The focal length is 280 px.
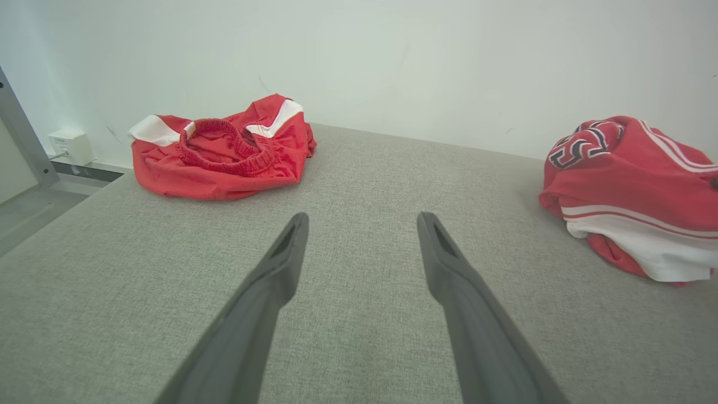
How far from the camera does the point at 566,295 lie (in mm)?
219

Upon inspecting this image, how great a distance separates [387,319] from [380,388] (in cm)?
4.4

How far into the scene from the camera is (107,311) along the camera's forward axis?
0.178m

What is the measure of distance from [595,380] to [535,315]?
52mm

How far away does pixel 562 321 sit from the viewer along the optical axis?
0.202 meters

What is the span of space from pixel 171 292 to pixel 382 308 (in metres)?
0.156

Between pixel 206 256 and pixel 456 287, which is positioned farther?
pixel 206 256

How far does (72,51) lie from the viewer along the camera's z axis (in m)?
0.631

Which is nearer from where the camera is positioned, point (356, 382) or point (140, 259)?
point (356, 382)

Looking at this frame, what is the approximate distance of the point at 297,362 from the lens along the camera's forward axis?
169 mm

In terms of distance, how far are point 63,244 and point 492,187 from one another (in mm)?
440

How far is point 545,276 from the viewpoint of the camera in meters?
0.232

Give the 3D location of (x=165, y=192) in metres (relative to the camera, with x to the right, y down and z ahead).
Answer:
(-0.193, -0.022, 0.263)

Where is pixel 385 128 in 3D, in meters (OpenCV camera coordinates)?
(0.061, -0.208, 0.656)

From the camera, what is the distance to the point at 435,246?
8.9 cm

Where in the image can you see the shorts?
(224, 156)

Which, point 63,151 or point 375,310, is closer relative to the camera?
point 375,310

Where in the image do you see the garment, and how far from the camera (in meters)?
(628, 184), 0.232 meters

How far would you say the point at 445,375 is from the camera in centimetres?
17.3
